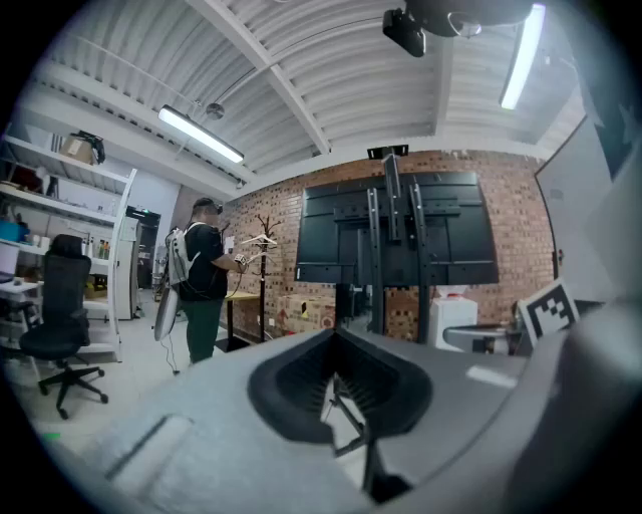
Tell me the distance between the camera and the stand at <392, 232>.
about 66.9 centimeters
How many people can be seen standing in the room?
One person
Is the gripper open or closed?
It looks open
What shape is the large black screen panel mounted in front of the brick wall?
It is rectangular.
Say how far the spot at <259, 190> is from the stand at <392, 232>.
about 227.7 centimeters
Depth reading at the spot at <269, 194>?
about 208.1 centimeters
